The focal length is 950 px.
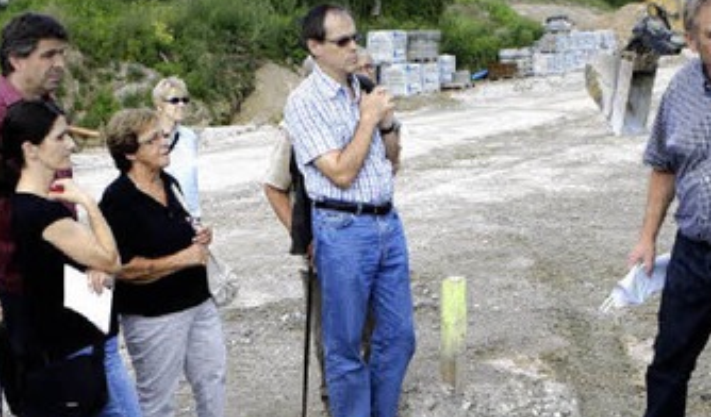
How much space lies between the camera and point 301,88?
4.42 metres

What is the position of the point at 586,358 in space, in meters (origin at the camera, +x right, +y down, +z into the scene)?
(1.41, 0.92, 5.80)

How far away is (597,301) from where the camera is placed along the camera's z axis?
690cm

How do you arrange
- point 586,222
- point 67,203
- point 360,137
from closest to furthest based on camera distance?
point 67,203 → point 360,137 → point 586,222

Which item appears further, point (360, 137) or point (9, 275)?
point (360, 137)

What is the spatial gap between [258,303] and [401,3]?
99.8 ft

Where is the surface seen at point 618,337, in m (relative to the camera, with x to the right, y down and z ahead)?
(1.70, 0.84, 6.16)

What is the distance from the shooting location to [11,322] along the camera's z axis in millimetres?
3439

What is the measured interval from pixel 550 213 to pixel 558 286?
2.74 metres

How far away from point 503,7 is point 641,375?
1532 inches

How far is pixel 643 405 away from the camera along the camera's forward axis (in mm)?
5127

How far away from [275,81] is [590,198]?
14338 mm

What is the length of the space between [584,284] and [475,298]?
0.94 metres

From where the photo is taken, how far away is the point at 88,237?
329cm

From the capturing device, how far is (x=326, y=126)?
170 inches

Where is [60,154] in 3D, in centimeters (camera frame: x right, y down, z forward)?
(-104, -19, 333)

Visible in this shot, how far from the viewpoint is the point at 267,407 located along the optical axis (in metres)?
5.23

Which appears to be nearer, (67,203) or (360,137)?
(67,203)

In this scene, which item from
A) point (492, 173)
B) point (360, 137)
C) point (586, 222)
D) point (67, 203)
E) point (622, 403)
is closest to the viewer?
point (67, 203)

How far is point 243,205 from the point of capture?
36.3ft

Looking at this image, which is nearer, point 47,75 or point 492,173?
point 47,75

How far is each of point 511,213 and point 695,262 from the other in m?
6.24

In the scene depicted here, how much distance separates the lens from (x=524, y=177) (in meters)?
12.3
